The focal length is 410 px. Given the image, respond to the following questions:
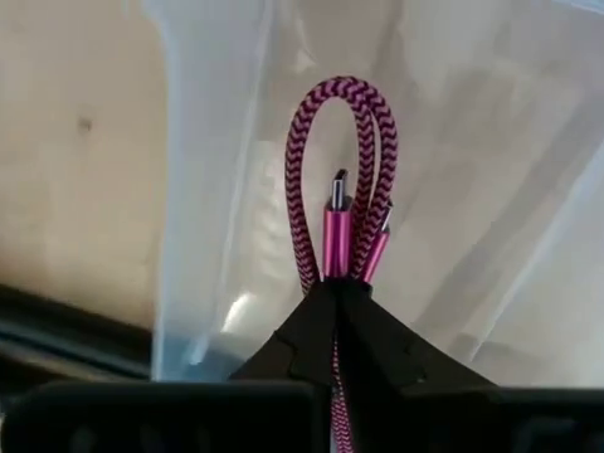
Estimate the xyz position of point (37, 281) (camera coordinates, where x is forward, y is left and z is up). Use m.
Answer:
(0.192, 0.128, -0.026)

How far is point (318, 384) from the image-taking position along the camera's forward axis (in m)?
0.058

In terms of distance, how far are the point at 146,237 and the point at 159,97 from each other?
0.199 ft

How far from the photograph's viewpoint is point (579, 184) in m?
0.145

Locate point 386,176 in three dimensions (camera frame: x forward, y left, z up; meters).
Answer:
(0.107, -0.022, 0.013)

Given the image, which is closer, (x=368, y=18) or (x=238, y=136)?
(x=368, y=18)

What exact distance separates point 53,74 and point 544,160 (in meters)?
0.176

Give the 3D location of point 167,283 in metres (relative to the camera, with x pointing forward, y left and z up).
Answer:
(0.185, 0.061, -0.026)

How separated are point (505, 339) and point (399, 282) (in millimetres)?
55

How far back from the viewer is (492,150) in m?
0.143

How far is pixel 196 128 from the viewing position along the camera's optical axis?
149 millimetres

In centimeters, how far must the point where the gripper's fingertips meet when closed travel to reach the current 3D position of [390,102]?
7.2

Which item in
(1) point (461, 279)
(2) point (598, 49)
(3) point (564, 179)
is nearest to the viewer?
(2) point (598, 49)

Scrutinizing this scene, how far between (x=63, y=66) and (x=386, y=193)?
12.2 centimetres

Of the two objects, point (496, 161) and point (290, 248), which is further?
point (290, 248)

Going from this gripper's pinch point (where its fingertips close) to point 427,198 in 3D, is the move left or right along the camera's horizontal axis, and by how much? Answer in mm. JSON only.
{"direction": "right", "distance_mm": 39}

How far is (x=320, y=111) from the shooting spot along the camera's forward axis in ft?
0.465

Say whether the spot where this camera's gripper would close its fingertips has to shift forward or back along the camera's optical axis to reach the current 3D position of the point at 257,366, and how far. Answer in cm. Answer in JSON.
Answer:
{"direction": "back", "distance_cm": 4.7}

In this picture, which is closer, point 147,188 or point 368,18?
point 368,18

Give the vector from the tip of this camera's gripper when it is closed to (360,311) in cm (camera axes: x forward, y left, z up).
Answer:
(-2.4, -0.5, 0.2)

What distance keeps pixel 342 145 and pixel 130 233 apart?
0.098 meters

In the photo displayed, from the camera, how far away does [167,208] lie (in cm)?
16.6

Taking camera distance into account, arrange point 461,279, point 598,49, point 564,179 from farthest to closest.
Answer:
1. point 461,279
2. point 564,179
3. point 598,49

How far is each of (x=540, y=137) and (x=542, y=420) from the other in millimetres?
128

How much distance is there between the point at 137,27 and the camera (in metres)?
0.133

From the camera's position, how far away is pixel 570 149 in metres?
0.139

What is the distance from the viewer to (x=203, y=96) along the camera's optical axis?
0.143 meters
